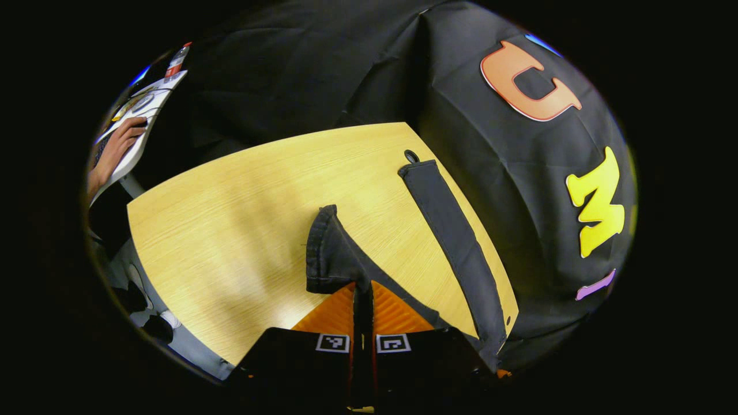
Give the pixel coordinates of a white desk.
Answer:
(151, 106)

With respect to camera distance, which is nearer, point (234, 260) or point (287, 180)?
point (234, 260)

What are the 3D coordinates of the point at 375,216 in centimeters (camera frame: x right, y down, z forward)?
(1.4, 1.2, 34.4)

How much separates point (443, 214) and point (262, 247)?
0.41 meters

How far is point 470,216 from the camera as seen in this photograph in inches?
21.33

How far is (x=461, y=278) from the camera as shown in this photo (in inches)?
15.31

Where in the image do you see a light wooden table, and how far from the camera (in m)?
(230,230), 0.205 m

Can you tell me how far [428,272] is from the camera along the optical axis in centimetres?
35.0

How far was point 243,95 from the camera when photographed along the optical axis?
383mm

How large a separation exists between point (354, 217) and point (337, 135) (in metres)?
0.23

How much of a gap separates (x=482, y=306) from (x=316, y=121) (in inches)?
35.63

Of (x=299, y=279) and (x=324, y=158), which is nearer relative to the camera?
(x=299, y=279)

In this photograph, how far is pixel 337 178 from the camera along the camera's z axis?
338mm

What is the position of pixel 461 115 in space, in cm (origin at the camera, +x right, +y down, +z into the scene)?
(28.0, -32.3, 42.8)

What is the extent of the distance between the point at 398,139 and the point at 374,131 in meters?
0.08

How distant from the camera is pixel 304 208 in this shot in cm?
28.0

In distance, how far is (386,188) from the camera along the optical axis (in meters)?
0.39

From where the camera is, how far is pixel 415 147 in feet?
1.73

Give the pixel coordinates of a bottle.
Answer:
[177, 60]
